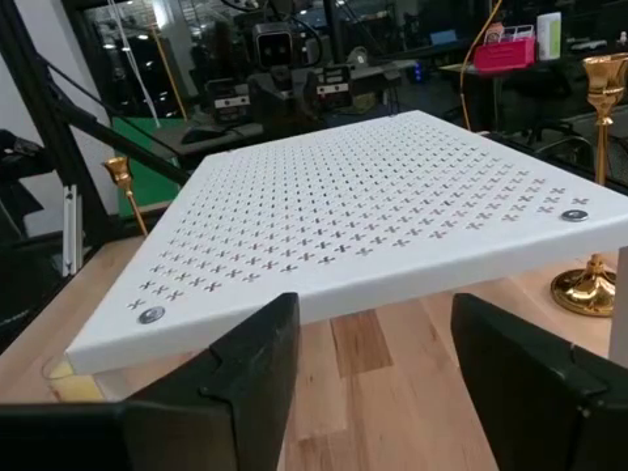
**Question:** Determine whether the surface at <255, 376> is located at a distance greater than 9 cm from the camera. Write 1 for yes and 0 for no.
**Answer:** 0

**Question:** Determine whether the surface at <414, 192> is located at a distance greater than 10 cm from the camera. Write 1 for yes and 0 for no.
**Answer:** 1

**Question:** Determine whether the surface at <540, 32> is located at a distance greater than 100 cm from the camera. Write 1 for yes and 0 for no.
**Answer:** 1

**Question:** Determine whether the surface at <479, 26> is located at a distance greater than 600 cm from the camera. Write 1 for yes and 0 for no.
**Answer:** 0

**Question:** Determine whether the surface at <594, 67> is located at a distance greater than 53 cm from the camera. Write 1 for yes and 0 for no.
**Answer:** 0

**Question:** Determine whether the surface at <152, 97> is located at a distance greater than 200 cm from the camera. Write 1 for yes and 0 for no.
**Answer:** 1

